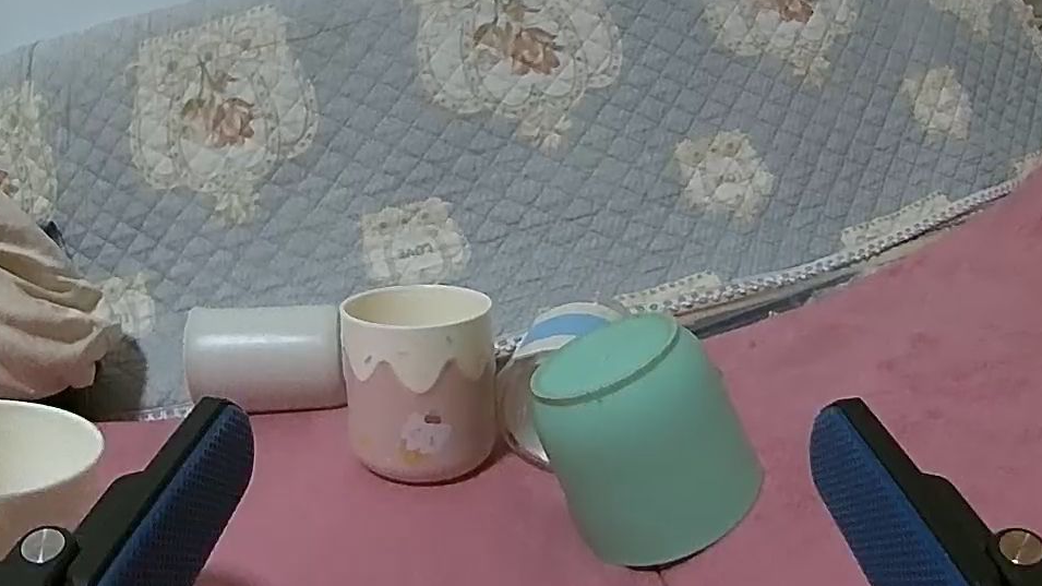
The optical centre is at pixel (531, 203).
What is the camera-relative position of the pink-and-cream mug, in mm, with the axes x right, y down, z forward?
Answer: (-57, 84, 320)
